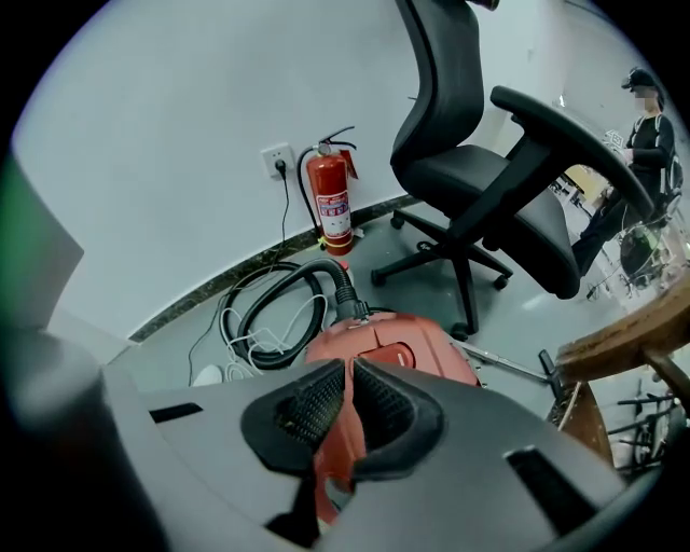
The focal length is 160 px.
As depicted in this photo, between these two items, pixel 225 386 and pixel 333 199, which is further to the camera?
pixel 333 199

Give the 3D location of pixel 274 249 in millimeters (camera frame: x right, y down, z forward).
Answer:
(-327, -118, 683)

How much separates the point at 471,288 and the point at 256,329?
842 millimetres

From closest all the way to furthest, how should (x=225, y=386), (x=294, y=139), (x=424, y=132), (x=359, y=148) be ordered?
1. (x=225, y=386)
2. (x=424, y=132)
3. (x=294, y=139)
4. (x=359, y=148)

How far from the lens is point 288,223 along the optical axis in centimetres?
65.0

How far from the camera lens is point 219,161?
35.1 centimetres

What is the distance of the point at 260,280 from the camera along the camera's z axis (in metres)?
0.684

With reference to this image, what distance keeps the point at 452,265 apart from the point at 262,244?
2.953 feet

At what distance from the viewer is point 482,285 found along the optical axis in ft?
2.278

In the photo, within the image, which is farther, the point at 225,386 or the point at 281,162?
the point at 281,162

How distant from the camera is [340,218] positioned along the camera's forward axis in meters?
0.602

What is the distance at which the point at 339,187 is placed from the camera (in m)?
0.500

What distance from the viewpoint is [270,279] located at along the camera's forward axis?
68.6 cm

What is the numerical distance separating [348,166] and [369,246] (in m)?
0.398

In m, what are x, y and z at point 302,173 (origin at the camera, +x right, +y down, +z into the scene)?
(-0.166, -0.376, 0.526)

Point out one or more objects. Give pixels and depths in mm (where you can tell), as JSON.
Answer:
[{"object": "black office chair", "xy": [485, 163]}, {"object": "red fire extinguisher", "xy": [332, 199], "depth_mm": 526}]

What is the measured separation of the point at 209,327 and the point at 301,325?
1.407 feet

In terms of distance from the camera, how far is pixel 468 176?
0.852 ft
